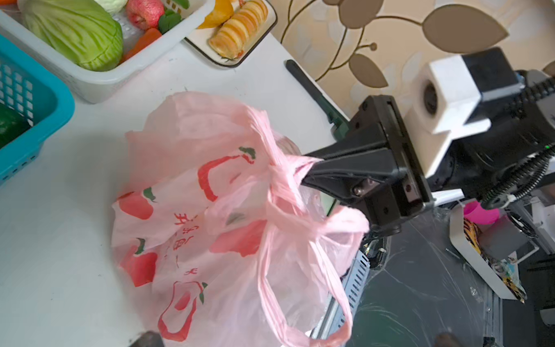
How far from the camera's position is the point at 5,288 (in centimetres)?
29.8

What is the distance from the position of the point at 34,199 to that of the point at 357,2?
64.6 cm

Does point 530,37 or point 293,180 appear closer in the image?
point 293,180

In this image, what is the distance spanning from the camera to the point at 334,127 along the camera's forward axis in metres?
0.650

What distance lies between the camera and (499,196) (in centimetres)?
25.9

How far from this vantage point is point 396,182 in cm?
22.0

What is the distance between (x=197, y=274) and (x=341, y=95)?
62.9 cm

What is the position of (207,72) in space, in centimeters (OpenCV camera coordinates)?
(-12.7, -17.2, 53.3)

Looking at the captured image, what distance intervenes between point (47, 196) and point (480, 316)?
0.889 meters

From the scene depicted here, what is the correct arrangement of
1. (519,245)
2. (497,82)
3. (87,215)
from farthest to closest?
(519,245), (87,215), (497,82)

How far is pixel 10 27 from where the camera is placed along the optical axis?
302 mm

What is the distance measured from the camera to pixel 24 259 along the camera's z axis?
0.314m

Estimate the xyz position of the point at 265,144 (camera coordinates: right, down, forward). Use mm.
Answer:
(-7, -16, 170)

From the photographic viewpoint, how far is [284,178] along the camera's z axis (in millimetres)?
159

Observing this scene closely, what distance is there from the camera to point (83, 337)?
1.008 feet

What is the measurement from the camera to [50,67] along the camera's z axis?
0.323m

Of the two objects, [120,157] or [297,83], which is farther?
[297,83]

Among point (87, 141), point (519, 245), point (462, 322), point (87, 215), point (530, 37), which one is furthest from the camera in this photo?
point (519, 245)

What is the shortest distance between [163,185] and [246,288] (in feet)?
0.353

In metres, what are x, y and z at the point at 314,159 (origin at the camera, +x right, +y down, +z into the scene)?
(0.028, -0.009, 0.202)

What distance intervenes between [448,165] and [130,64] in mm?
365

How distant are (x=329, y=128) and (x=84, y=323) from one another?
53.5 cm
